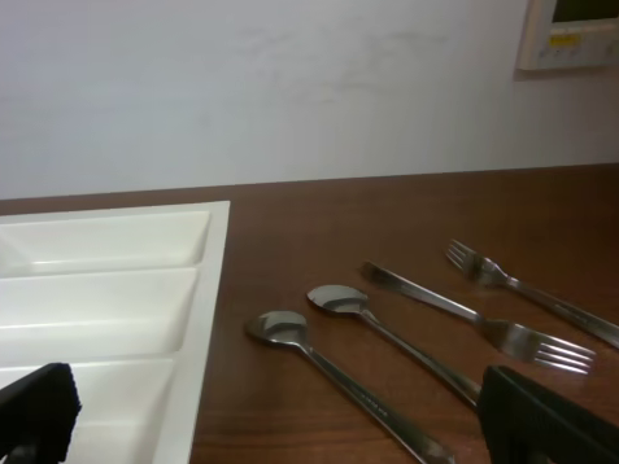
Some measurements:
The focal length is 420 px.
The white wall panel near (600, 30): less than 20 centimetres from camera?
=> no
What is the distance between the camera and the spot at (144, 311) (cm)? Leave out the unit.
=> 33.8
Compared with the spot at (380, 331), is the spot at (382, 246) closer to the camera?
=> no
